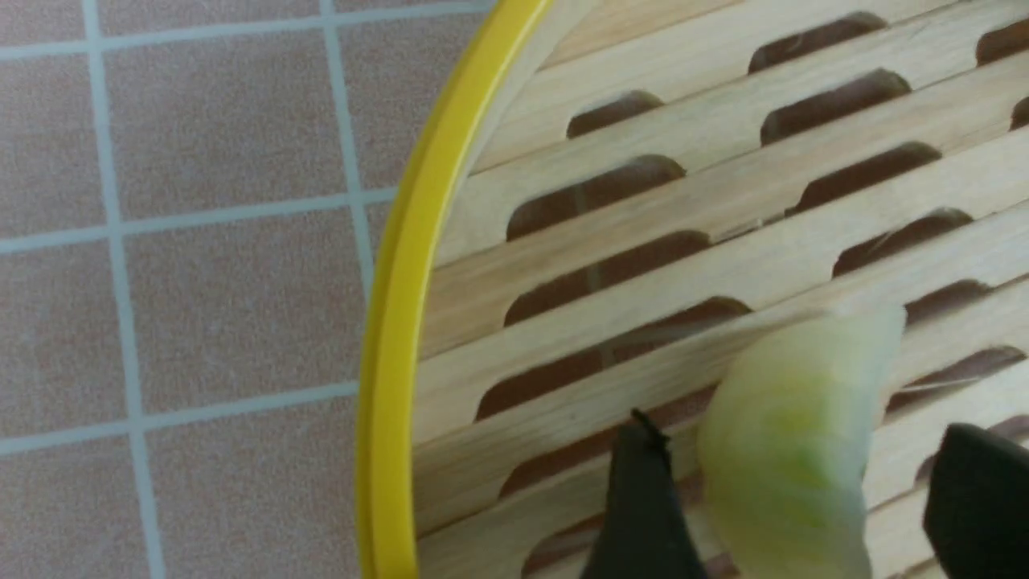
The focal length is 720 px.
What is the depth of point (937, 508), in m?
0.116
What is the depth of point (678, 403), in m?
0.126
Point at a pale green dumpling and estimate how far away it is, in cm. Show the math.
Position in the image: (794, 411)
Edge pixels: (700, 426), (869, 448)
Size in pixels = sqrt((869 - 700)^2 + (448 - 426)^2) = 170 px
Physical size: about 2.8 cm
Distance = focal length * physical size / size in pixels = 720 * 2.8 / 170 = 11.9 cm
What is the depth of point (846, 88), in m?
0.141
